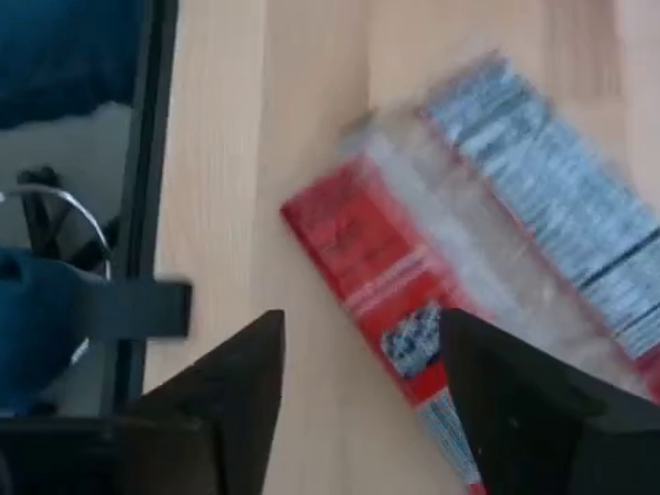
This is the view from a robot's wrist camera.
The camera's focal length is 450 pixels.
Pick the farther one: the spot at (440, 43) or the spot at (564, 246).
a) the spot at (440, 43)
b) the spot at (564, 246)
a
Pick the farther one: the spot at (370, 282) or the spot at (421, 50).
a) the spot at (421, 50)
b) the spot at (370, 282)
a
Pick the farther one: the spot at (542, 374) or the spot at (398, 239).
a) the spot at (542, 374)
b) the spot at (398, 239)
b
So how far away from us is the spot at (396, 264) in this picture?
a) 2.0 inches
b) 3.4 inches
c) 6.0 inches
c
